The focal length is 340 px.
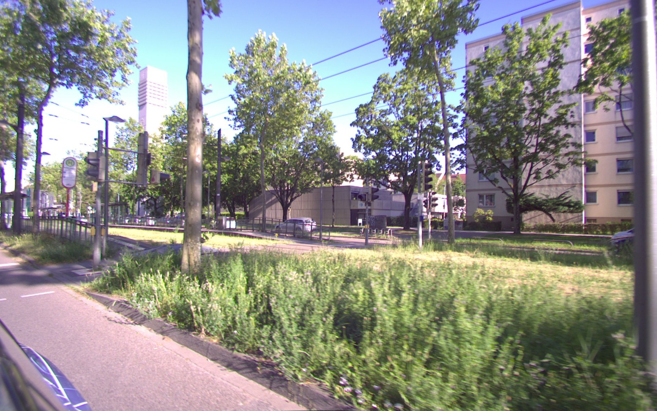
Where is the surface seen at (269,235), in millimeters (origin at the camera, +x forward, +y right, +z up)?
(21487, -3402, -1902)

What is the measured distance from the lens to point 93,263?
1014 centimetres

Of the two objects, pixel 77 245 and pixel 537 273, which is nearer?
pixel 537 273

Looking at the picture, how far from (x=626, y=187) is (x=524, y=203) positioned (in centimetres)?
912

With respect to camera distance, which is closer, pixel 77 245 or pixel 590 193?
pixel 77 245

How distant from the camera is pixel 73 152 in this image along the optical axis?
188ft

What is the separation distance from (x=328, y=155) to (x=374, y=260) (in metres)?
28.7

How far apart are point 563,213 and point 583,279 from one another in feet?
96.3

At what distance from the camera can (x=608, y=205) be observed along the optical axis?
30.6 meters

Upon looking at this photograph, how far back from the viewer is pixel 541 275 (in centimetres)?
751

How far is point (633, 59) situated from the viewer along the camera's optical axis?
6.99 ft

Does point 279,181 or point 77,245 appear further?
point 279,181

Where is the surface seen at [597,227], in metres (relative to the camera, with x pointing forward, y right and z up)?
(26.98, 21.65, -1.77)

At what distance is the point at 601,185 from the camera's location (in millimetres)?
30989

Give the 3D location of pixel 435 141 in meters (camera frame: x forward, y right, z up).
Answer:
(32.80, 10.80, 5.82)

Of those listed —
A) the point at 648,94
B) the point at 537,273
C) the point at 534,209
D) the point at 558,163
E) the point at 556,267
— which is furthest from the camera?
the point at 534,209

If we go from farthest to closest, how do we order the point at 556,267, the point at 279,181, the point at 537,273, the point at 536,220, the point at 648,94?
the point at 279,181 → the point at 536,220 → the point at 556,267 → the point at 537,273 → the point at 648,94

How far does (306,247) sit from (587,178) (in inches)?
1189

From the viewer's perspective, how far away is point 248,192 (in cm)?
4857

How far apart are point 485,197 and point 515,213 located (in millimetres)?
5488

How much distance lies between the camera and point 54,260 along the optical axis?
1003 cm

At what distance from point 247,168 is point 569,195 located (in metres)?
39.9

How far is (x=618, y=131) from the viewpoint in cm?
3038
